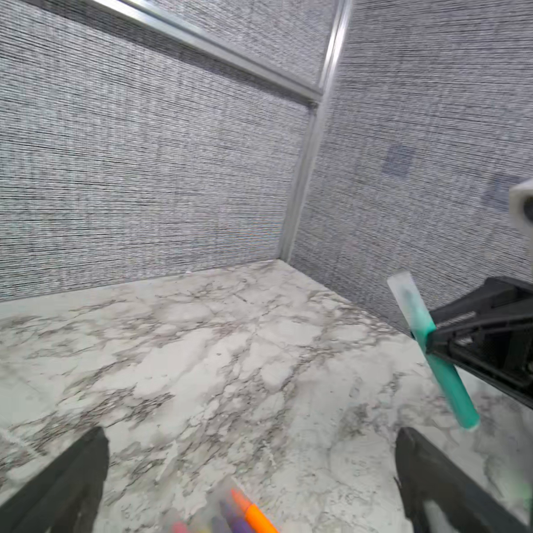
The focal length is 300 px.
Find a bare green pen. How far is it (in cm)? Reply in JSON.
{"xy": [400, 282], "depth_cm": 19.8}
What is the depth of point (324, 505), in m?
0.327
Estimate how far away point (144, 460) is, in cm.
32.7
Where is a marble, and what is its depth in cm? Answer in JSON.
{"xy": [231, 372], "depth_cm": 47.5}
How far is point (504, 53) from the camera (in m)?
0.587
